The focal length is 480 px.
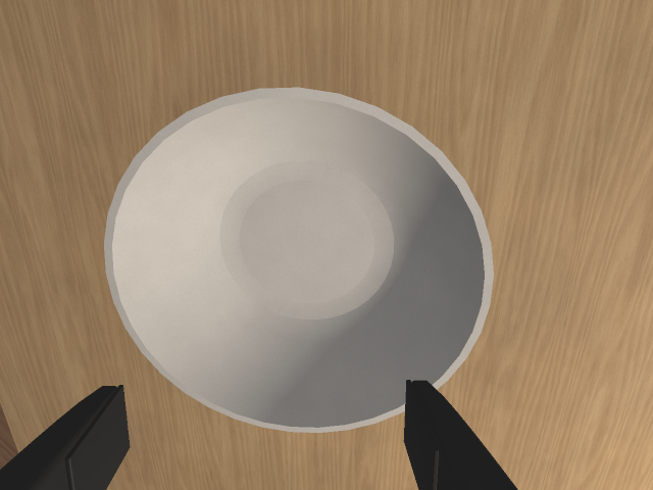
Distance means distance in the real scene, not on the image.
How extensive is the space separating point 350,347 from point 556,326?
9.5 cm

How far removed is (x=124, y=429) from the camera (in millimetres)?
121

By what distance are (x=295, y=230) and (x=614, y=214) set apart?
131 millimetres

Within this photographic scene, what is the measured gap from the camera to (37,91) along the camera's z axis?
193 millimetres

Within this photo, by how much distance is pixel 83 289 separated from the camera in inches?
9.13

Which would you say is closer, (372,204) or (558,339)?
(372,204)

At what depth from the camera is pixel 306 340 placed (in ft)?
0.727

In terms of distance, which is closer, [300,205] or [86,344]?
[300,205]

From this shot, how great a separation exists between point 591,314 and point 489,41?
0.420ft

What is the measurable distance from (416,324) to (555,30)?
0.397 ft

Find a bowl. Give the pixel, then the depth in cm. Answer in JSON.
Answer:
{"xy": [298, 259], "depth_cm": 21.1}

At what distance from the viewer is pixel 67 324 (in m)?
0.242

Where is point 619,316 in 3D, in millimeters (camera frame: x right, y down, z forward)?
(131, 32, 215)

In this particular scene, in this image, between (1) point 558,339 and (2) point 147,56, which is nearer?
(2) point 147,56

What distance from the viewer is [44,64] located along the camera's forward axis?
0.188 meters

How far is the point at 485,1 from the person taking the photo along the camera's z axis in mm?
168

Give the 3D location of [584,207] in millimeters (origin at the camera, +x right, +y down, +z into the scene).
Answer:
(104, -15, 196)

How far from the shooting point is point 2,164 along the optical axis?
0.208 m
